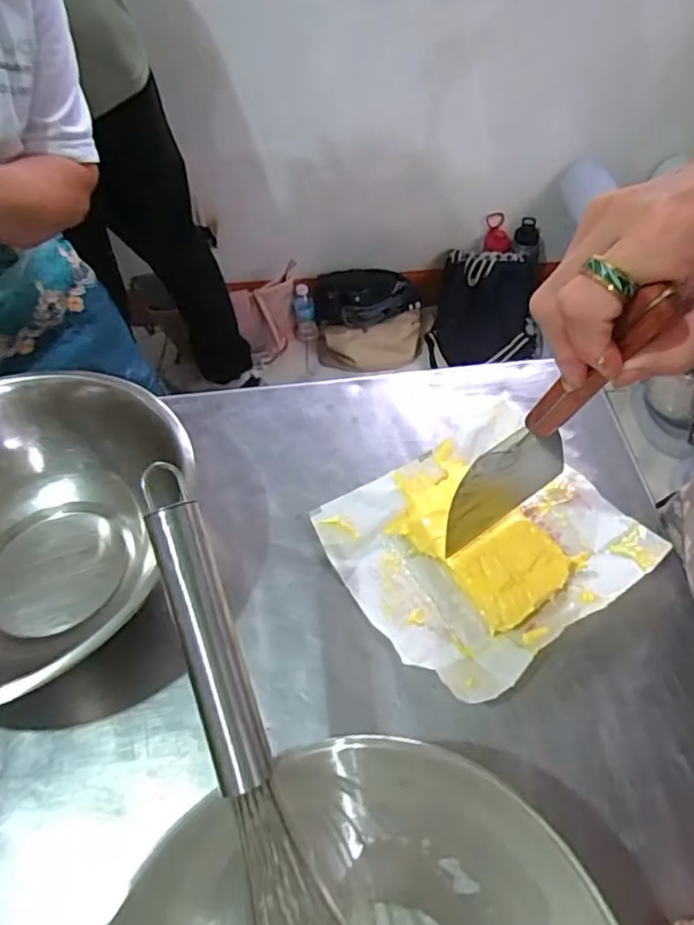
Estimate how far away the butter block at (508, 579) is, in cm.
43.6
